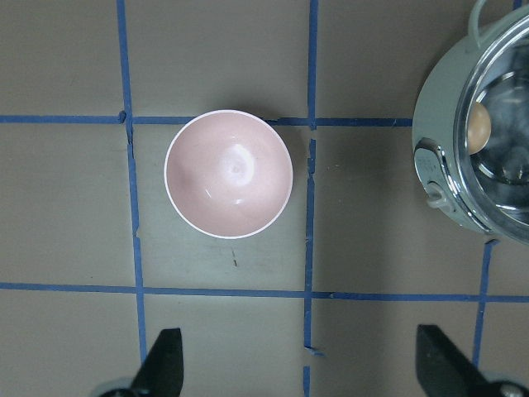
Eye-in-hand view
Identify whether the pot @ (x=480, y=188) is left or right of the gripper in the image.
right
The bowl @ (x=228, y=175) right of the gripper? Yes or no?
no
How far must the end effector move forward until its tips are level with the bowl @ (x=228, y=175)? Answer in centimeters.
35.1
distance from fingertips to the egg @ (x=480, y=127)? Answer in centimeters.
35.8
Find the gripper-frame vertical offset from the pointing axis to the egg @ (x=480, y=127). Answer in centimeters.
up: 10.8
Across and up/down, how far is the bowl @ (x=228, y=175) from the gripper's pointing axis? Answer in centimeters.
left: 6.3, up: 5.2
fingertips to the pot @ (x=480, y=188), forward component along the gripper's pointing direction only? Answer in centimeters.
21.5
